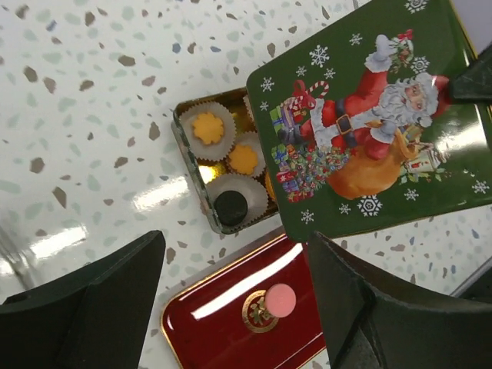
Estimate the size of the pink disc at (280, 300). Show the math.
Actual size ≈ 4.5 cm
Edges: (280, 284), (280, 317)
Size in the image = 317 - 284 = 33 px
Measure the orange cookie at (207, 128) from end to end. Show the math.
Actual size ≈ 4.2 cm
Edges: (194, 119), (221, 137)
Size in the image = √((221 - 194)² + (137 - 119)²) = 32 px
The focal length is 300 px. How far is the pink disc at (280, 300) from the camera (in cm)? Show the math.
Depth = focal length × actual size / size in the image = 300 × 4.5 / 33 = 40.9 cm
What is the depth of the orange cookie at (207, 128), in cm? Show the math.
Depth = focal length × actual size / size in the image = 300 × 4.2 / 32 = 39.4 cm
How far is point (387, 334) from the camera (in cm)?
6.6
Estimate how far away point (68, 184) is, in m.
0.355
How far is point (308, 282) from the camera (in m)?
0.434
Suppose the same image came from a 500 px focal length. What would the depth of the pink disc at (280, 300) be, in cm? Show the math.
Depth = focal length × actual size / size in the image = 500 × 4.5 / 33 = 68.2 cm
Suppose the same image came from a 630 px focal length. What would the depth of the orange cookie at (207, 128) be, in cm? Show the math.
Depth = focal length × actual size / size in the image = 630 × 4.2 / 32 = 82.7 cm
